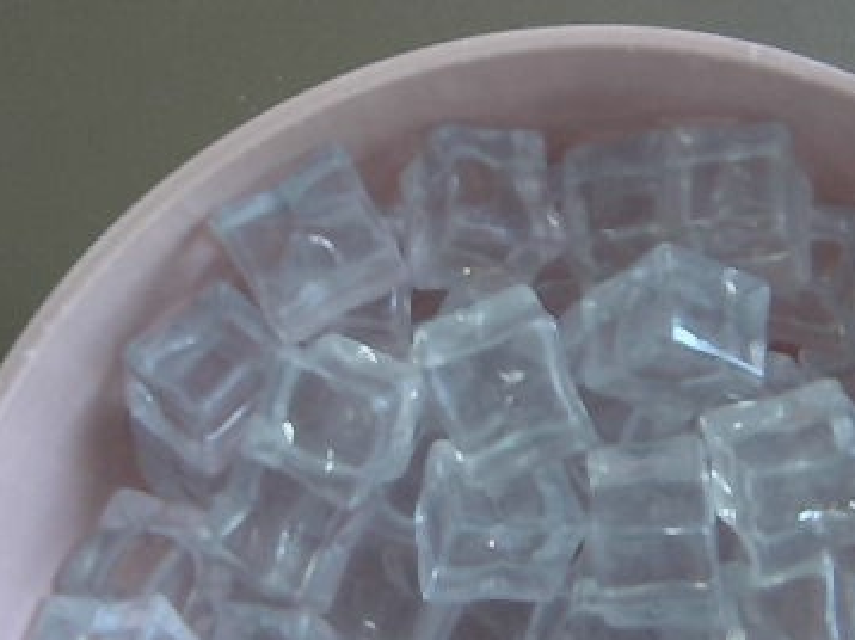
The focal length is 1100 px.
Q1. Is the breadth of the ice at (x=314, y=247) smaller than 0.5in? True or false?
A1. false

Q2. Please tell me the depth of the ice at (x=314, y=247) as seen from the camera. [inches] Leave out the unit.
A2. 7.3

